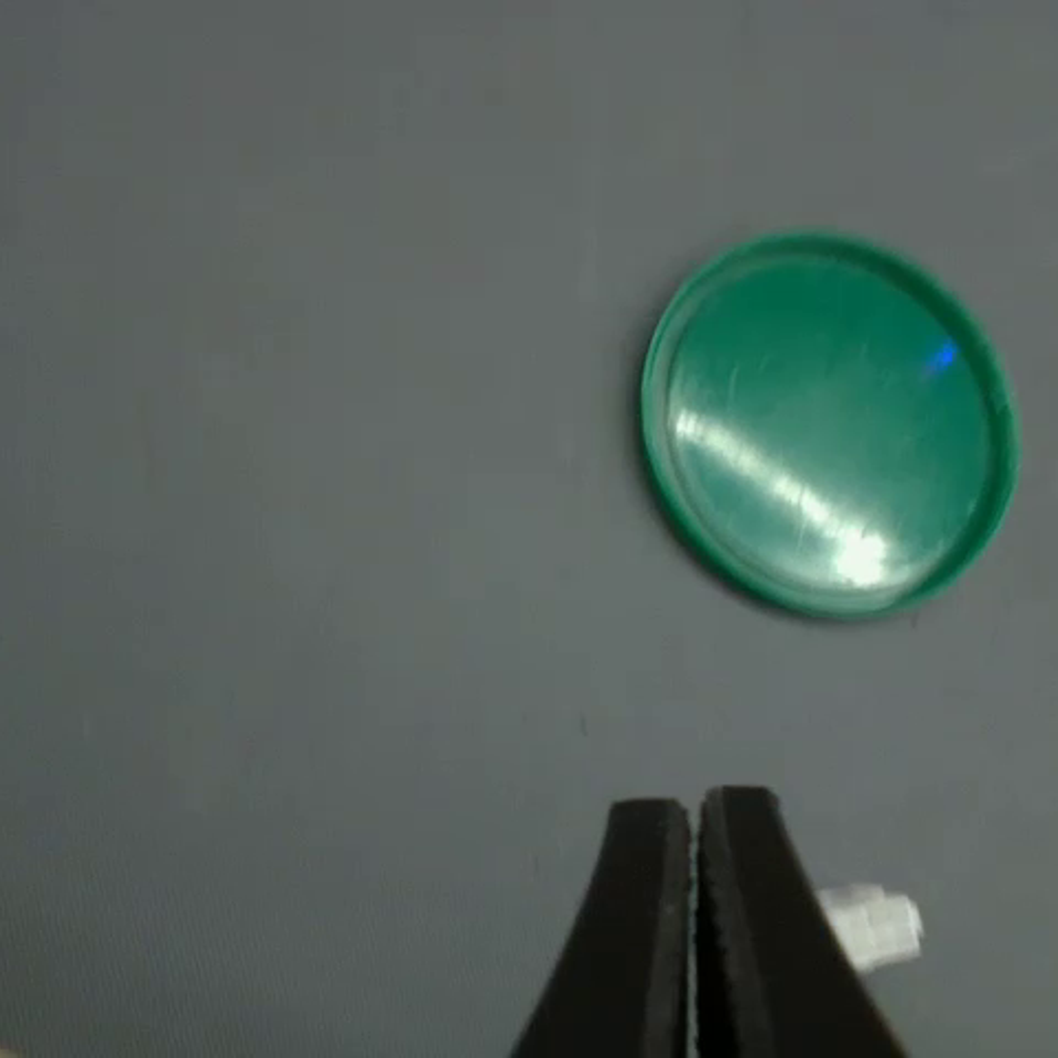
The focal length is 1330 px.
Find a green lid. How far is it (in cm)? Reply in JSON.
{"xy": [829, 424], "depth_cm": 28.8}
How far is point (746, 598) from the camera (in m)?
0.28
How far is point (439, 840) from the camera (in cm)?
25.0
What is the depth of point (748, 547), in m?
0.28
